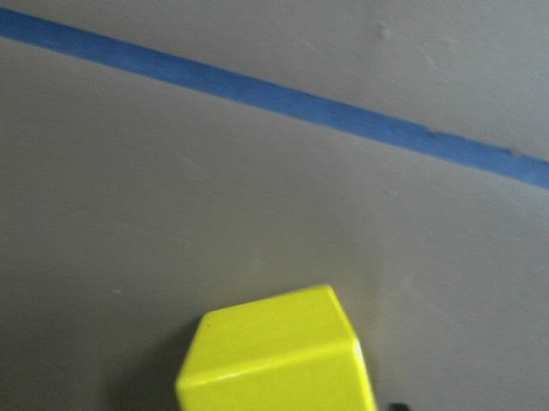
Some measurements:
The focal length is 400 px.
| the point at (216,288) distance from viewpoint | 15.8 centimeters |
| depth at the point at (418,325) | 16.3 centimeters |
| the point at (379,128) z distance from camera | 15.4 centimeters |
